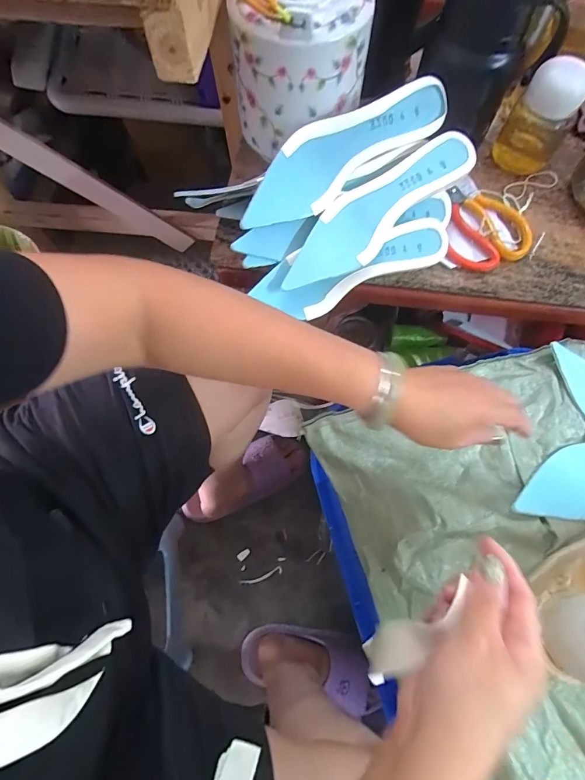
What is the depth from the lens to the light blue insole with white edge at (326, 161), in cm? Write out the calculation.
Opposite edges: (240, 223), (440, 83)
True size across the line of sight ≈ 26.2 cm
Size in the image = sqrt((440 - 240)^2 + (223 - 83)^2) = 244 px
Focal length ≈ 380 px
Depth = focal length * true size / size in the image = 380 * 26.2 / 244 = 40.8 cm
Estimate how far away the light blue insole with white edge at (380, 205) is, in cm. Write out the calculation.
Opposite edges: (283, 282), (475, 149)
True size across the line of sight ≈ 26.7 cm
Size in the image = sqrt((475 - 283)^2 + (282 - 149)^2) = 234 px
Depth = focal length * true size / size in the image = 380 * 26.7 / 234 = 43.4 cm
